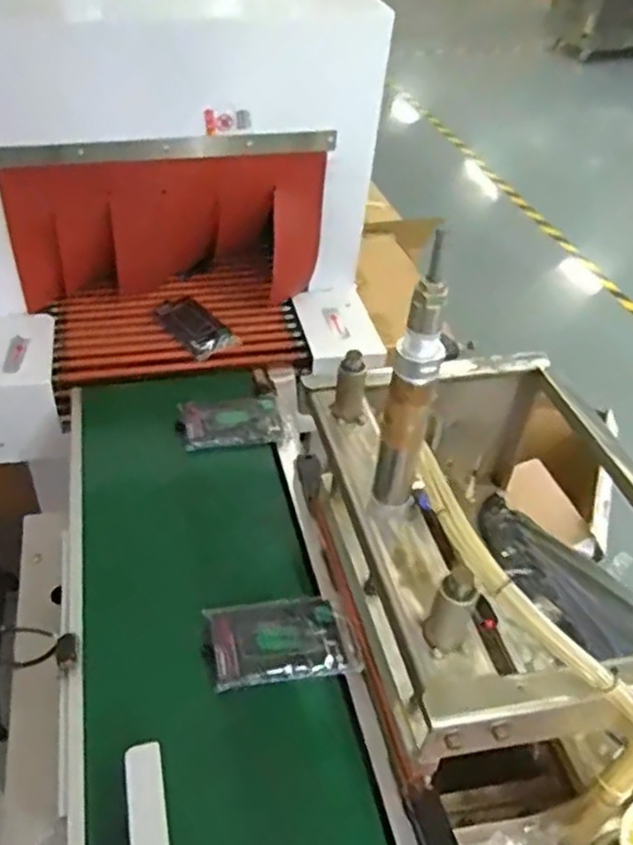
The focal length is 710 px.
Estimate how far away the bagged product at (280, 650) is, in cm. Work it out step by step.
Opposite edges: (202, 648), (340, 627)
True span ≈ 14.9 cm
Span in the image = √((340 − 202)² + (648 − 627)²) = 140 px
Distance = focal length × true span / span in the image = 710 × 14.9 / 140 = 75.6 cm
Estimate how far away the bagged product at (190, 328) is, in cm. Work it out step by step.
Opposite edges: (167, 301), (220, 351)
True span ≈ 12.5 cm
Span in the image = √((220 − 167)² + (351 − 301)²) = 73 px
Distance = focal length × true span / span in the image = 710 × 12.5 / 73 = 121.6 cm
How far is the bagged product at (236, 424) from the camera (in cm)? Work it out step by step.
Opposite edges: (175, 428), (281, 419)
True span ≈ 15.3 cm
Span in the image = √((281 − 175)² + (428 − 419)²) = 106 px
Distance = focal length × true span / span in the image = 710 × 15.3 / 106 = 102.5 cm
